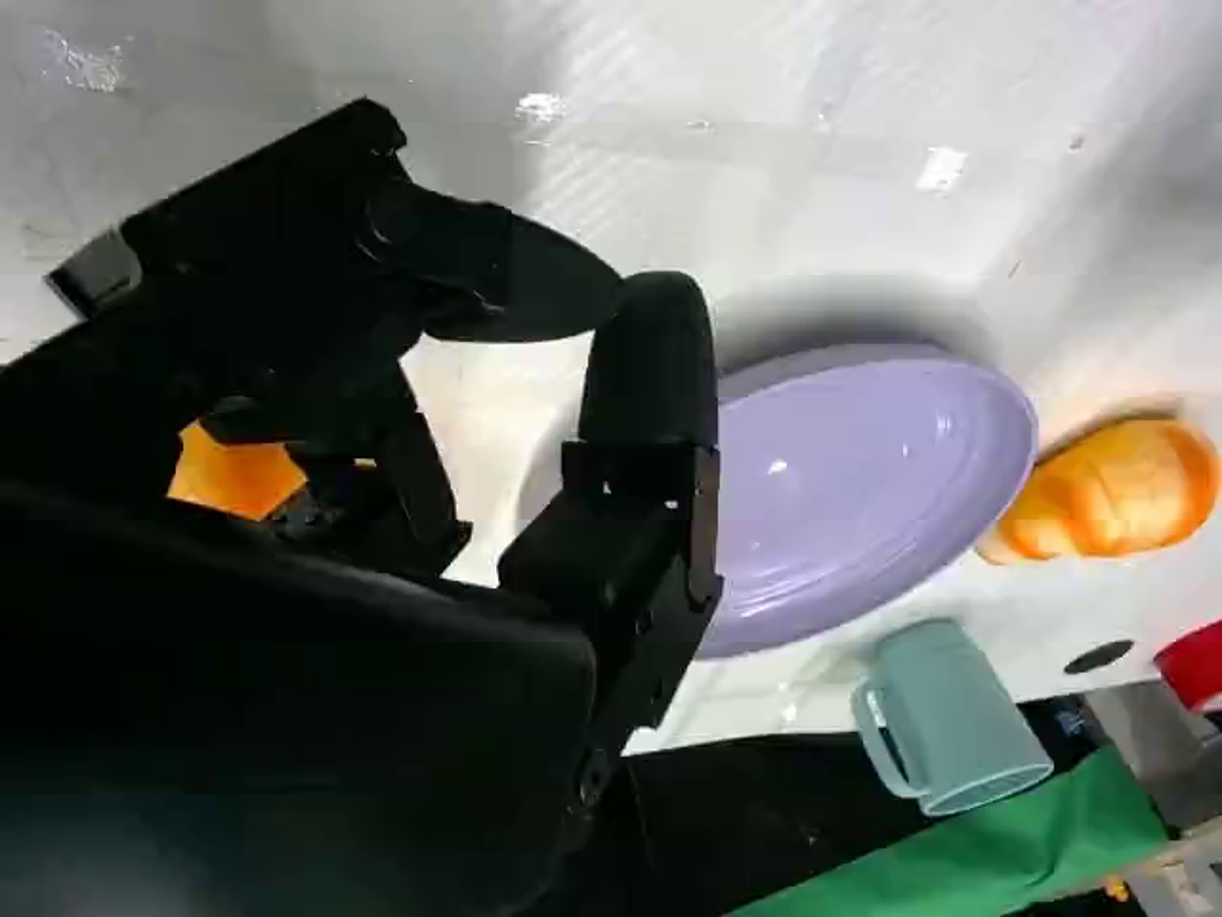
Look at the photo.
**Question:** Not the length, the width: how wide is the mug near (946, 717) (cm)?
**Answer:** about 8.7 centimetres

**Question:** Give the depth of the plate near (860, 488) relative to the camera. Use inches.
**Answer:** about 12.2 inches

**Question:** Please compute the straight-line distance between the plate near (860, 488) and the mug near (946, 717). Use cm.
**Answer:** about 18.5 centimetres

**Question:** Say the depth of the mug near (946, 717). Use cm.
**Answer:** about 41.2 centimetres

